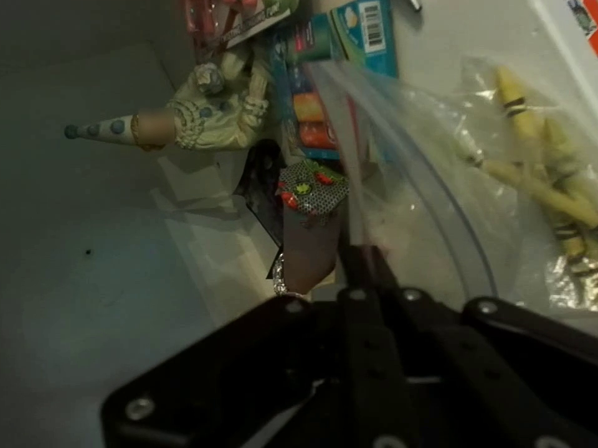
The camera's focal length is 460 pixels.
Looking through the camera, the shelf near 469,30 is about 22.4 centimeters away.
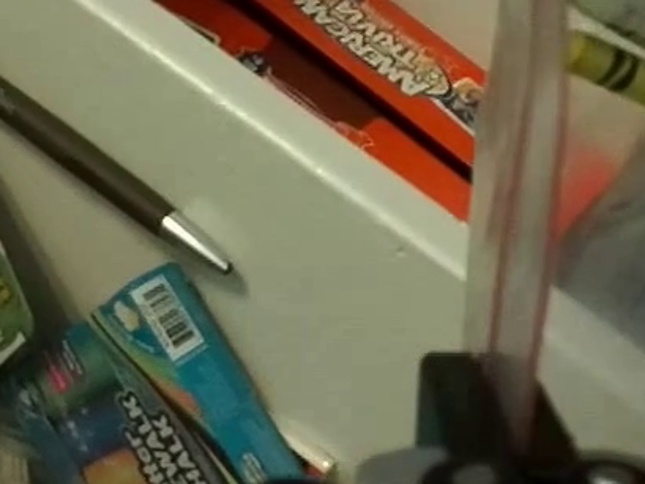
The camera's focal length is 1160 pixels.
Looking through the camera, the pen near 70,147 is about 36.1 centimeters away.
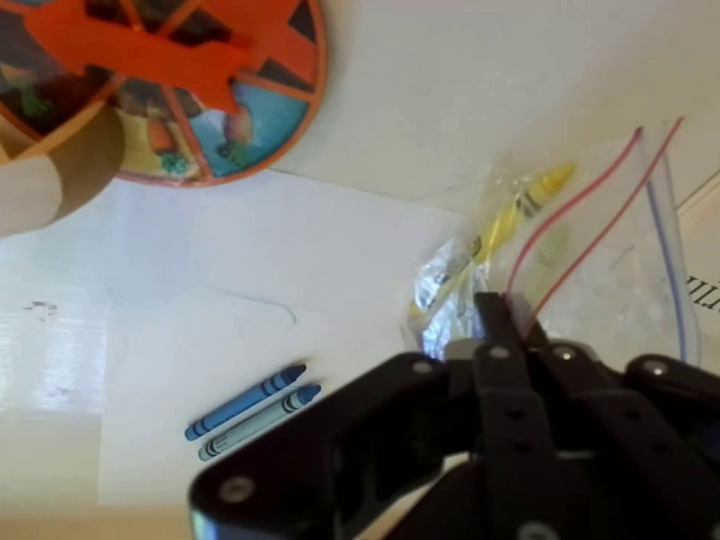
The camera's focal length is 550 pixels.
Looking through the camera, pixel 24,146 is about 16.6 centimeters away.
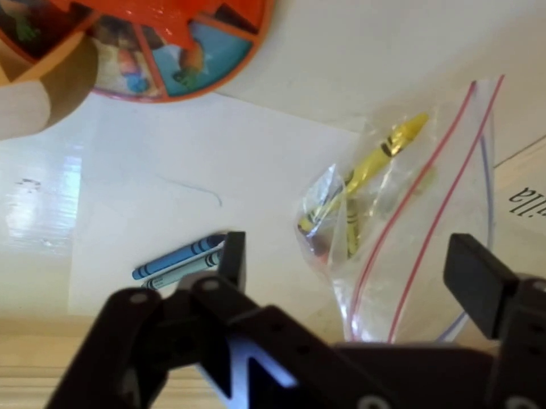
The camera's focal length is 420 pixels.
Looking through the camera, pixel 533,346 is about 8.8 centimeters away.
